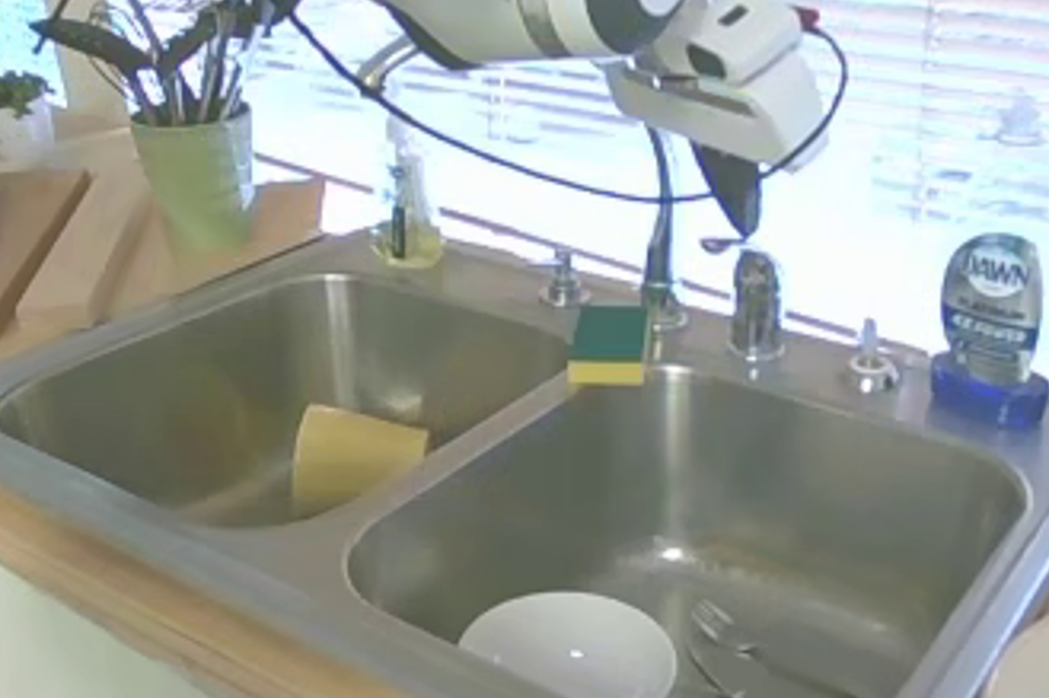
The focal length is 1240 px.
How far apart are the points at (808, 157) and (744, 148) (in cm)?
5.1
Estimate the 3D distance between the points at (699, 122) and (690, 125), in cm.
1.5
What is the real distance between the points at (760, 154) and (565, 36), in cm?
18.5
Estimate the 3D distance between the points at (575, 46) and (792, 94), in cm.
15.9
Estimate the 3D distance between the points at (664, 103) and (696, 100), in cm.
3.9
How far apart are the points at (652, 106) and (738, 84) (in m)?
0.143
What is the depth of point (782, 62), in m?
0.803
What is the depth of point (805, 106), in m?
0.809
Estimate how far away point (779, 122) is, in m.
0.801
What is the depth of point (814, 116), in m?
0.816
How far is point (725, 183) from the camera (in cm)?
92.4
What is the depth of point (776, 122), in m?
0.800
